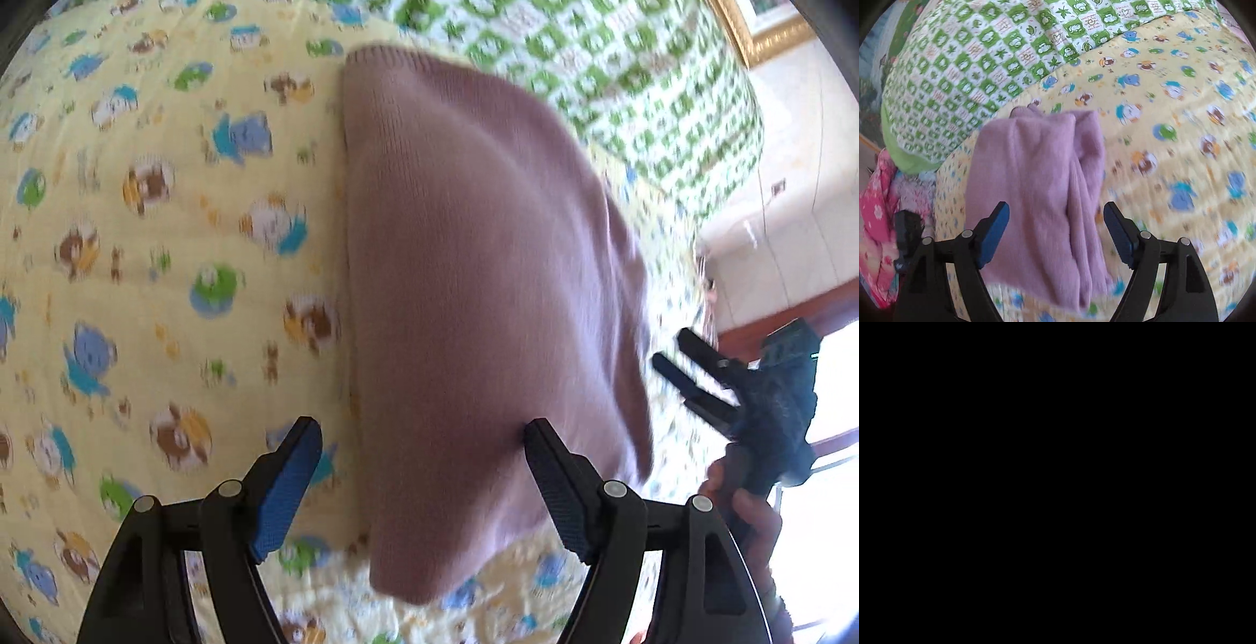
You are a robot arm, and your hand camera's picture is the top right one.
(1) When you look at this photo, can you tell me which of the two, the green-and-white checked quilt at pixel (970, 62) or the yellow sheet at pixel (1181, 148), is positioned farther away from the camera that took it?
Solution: the green-and-white checked quilt
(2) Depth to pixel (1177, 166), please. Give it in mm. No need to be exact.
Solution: 129 millimeters
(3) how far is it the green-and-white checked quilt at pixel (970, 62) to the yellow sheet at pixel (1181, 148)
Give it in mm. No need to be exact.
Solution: 407 millimeters
